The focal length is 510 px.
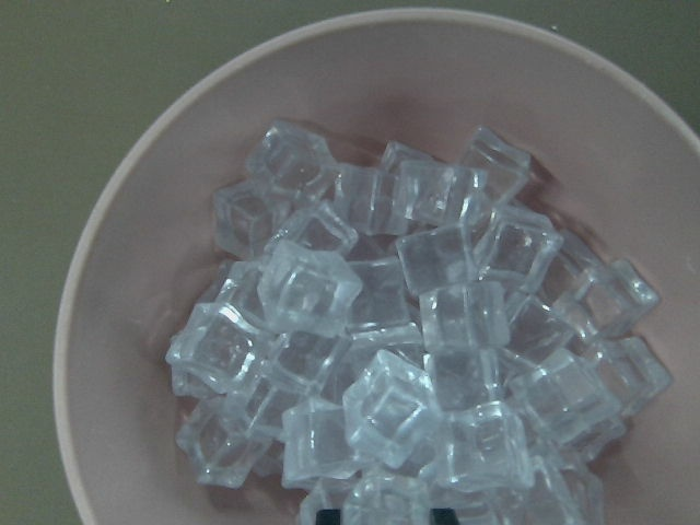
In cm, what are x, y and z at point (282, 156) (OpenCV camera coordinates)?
(-2.4, -3.8, 17.7)

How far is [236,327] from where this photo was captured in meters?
0.166

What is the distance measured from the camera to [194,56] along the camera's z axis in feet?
0.791

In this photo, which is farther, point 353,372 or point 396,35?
point 353,372

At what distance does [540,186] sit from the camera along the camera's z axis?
0.192 metres

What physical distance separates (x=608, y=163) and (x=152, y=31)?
209mm

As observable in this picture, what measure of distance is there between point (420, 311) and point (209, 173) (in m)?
0.085

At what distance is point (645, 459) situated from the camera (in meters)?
0.176

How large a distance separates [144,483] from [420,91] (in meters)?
0.156

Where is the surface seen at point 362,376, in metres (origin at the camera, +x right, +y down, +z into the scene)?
(0.004, 0.036, 0.165)

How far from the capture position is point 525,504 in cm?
15.9

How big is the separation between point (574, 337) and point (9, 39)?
28.2 cm

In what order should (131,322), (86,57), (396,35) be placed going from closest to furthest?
(396,35) < (131,322) < (86,57)

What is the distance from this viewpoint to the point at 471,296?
0.563 ft

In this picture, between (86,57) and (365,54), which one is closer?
(365,54)

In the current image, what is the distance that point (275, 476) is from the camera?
196 millimetres

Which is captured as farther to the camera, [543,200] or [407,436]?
[543,200]

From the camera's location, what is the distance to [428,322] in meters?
0.171

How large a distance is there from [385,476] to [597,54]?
0.703 feet

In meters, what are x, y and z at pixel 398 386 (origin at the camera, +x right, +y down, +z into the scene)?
(0.014, 0.036, 0.153)

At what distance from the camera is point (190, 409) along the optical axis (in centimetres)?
18.5

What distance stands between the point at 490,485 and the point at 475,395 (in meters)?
0.027

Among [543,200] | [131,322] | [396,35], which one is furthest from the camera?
[543,200]
